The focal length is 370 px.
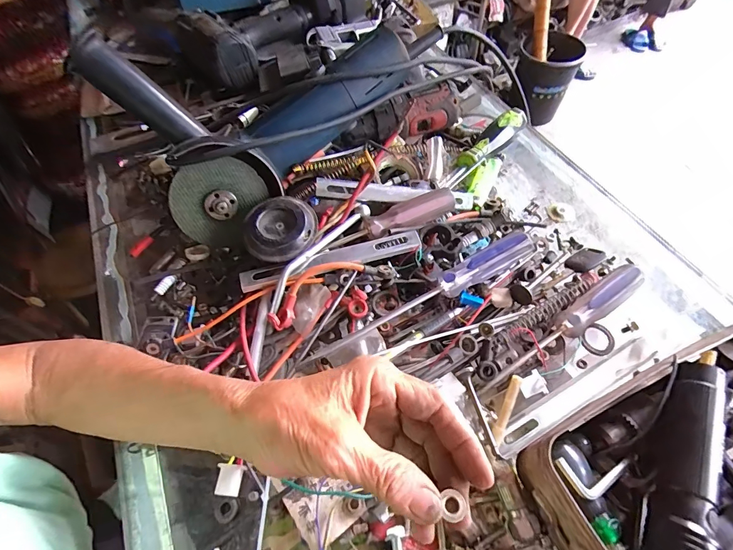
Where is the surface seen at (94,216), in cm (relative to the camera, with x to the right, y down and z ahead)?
(-31.8, -6.9, 43.9)

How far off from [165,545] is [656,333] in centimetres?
42.9

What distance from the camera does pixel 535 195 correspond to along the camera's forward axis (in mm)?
429

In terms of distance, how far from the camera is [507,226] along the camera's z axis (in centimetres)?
39.0

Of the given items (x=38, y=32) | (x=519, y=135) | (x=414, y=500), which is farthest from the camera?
(x=38, y=32)

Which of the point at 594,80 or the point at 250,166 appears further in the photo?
the point at 594,80

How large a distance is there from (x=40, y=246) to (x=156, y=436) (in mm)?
1308

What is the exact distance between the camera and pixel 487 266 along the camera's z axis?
0.334 m

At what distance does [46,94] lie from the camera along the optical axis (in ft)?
4.140

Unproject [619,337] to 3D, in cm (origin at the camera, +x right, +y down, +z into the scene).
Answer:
(22.3, 5.5, 33.0)

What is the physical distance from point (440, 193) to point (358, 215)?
8.3cm

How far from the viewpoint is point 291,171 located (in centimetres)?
39.8

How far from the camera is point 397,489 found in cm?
18.1

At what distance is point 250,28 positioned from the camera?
0.537 meters

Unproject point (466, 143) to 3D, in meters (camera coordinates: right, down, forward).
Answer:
(0.125, -0.164, 0.467)

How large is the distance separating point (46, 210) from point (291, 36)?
1.485 m

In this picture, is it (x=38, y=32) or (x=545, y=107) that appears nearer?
(x=38, y=32)

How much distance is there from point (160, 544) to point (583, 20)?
2925mm

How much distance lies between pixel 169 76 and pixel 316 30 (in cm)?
25.4

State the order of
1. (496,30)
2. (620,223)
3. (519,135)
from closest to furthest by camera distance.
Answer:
(620,223), (519,135), (496,30)

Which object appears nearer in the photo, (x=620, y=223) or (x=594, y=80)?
(x=620, y=223)

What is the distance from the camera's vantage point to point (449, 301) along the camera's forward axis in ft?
1.143

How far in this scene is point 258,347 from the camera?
0.316 m
